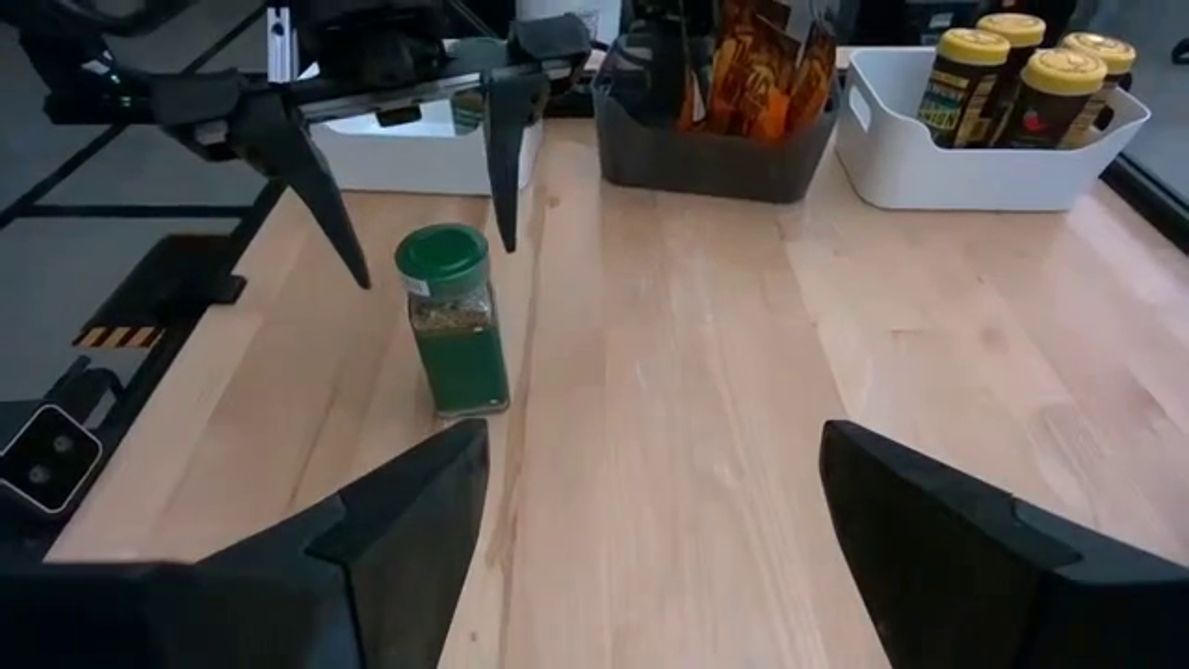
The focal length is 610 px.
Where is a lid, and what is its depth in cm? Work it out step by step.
Pixel: (1111, 49)
Edges: (1074, 32), (1130, 65)
Size in pixels = sqrt((1130 - 1074)^2 + (65 - 32)^2) = 65 px
Real size: about 4.9 cm
Depth = focal length * real size / size in pixels = 610 * 4.9 / 65 = 46.0 cm
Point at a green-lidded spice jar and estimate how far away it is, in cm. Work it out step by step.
Pixel: (443, 266)
Edges: (411, 326), (497, 313)
Size in pixels = sqrt((497 - 411)^2 + (326 - 313)^2) = 87 px
Real size: about 4.3 cm
Depth = focal length * real size / size in pixels = 610 * 4.3 / 87 = 30.1 cm
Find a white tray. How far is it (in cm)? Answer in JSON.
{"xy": [911, 175], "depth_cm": 47.1}
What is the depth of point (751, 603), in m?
0.28
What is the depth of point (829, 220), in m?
0.49
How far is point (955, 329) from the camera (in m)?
0.40
